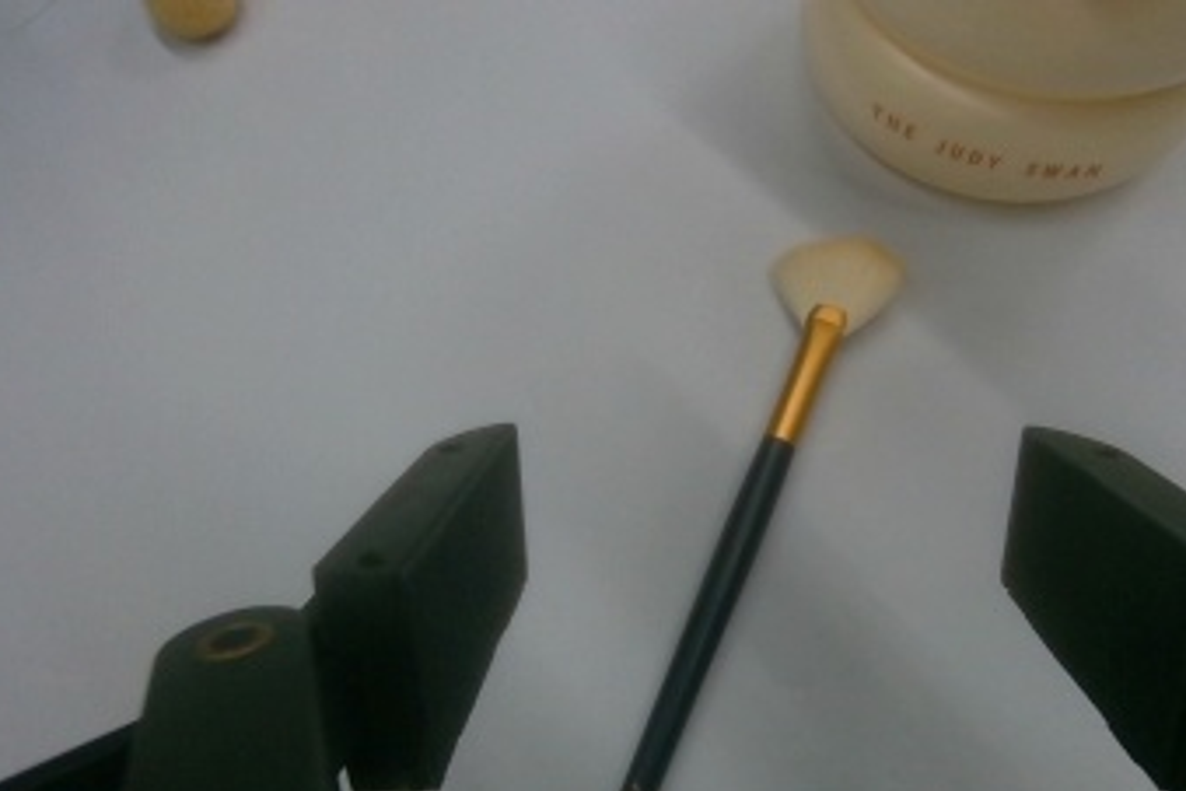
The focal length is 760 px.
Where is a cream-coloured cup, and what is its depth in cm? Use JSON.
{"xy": [991, 145], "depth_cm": 16.9}
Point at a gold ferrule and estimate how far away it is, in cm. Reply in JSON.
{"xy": [827, 320], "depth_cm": 17.5}
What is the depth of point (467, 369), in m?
0.178
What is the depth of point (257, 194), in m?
0.198
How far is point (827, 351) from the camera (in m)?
0.173
